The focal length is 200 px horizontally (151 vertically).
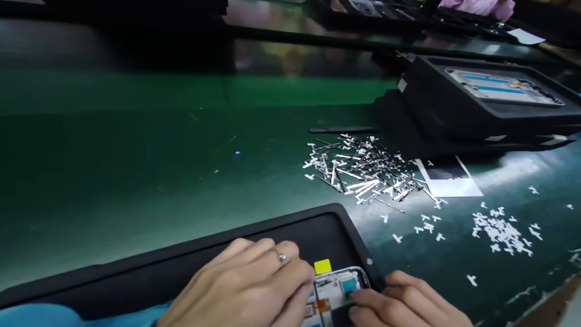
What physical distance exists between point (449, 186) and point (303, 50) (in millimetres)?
1492

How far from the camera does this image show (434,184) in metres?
0.241

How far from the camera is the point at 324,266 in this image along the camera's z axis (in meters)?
0.174

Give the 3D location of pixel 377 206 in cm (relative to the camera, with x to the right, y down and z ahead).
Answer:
(9.9, 6.5, 21.9)

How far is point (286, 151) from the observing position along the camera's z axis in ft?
0.850

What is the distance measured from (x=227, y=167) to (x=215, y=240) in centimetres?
9.6

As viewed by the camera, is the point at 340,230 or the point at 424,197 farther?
the point at 424,197

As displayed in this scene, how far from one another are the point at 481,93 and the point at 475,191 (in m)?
0.172

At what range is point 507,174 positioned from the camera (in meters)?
0.263

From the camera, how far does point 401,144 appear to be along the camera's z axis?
0.901 feet

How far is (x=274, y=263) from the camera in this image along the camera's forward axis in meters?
0.129

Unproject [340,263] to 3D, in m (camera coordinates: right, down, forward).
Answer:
(0.044, 0.114, 0.176)

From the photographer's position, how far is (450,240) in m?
0.198

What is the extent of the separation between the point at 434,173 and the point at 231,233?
26.3 cm

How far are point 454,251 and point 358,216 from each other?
116mm

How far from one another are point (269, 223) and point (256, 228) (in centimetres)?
1.2

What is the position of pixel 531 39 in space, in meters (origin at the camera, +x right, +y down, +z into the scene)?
(1.314, -0.905, 0.805)

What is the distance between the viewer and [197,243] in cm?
18.1

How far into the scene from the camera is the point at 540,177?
26.0 centimetres
